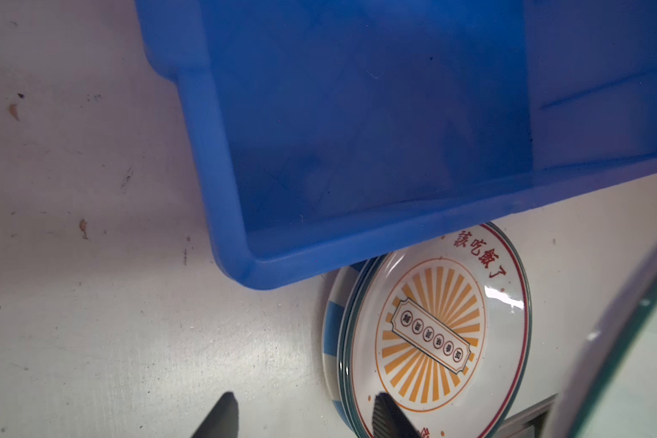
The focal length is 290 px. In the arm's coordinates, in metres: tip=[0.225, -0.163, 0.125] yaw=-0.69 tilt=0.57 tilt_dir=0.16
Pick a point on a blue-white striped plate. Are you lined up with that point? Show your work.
Blue-white striped plate: pixel (332, 325)
Going straight down, the gripper lands at: (237, 319)
Offset right in the image: about 0.062 m
Offset up in the image: about -0.005 m
Image right, in the arm's axes = (cos(yaw), sin(yaw)) = (cos(-0.69), sin(-0.69)) = (0.771, -0.637)
Image up, in the arm's axes = (-sin(yaw), cos(yaw)) = (0.637, 0.771)
Move = offset right * image right + offset up * image up = 0.062 * (0.771, -0.637) + (-0.005) * (0.637, 0.771) = (0.045, -0.043) m
Target = tip + move = (0.225, -0.163) + (0.045, -0.043) = (0.270, -0.206) m
Distance to move = sqrt(0.045^2 + (-0.043)^2) = 0.062 m
Lined up (within 0.02 m)? 0.062 >= 0.02, so no
